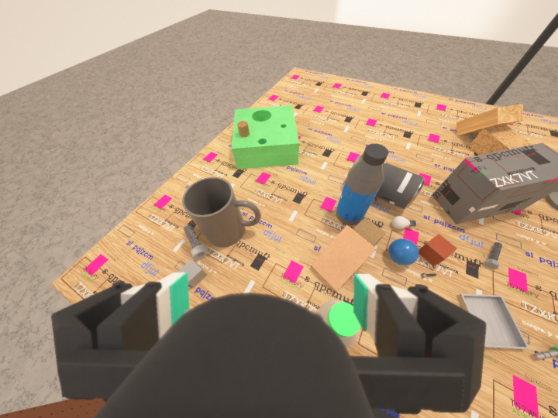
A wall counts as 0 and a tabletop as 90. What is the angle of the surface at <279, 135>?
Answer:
About 90°.
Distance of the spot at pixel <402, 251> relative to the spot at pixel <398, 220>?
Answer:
About 7.1 cm.
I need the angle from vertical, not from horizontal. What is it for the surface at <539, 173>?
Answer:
About 90°.
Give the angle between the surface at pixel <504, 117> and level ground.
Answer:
About 40°.
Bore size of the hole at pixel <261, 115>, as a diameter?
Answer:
About 4.8 cm.
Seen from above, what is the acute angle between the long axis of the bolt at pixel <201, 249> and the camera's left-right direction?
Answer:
About 56°.
